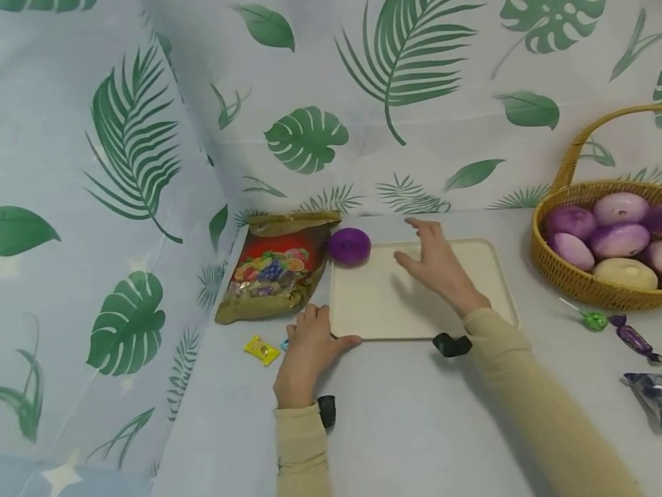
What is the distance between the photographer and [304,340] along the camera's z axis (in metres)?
0.537

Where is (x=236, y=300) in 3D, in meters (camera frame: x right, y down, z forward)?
(-0.168, 0.102, 0.663)

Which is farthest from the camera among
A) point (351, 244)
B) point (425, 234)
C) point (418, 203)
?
point (418, 203)

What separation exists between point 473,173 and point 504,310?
0.269 meters

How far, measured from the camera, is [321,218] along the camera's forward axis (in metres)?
0.752

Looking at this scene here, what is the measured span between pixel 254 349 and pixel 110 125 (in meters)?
0.428

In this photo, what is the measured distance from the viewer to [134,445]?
1.604 feet

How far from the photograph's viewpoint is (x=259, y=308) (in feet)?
2.137

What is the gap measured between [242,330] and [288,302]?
0.109 m

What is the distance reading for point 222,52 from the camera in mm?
521

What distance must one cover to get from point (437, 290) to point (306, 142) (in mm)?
352

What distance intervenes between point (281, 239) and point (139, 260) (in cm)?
29.7

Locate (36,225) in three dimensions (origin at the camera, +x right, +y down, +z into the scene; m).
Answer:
(-0.262, -0.022, 0.325)

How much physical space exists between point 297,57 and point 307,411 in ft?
1.751

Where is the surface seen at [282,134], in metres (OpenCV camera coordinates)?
(-0.082, -0.214, 0.621)

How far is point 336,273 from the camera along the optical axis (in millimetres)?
722

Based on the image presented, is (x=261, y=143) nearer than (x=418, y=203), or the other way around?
(x=261, y=143)

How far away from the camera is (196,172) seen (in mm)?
577

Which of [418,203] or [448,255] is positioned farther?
[418,203]

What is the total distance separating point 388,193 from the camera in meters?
0.759

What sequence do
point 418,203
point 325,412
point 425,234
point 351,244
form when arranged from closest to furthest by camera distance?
point 325,412 → point 425,234 → point 351,244 → point 418,203

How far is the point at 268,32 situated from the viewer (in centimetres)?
48.6

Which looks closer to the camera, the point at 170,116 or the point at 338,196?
the point at 170,116
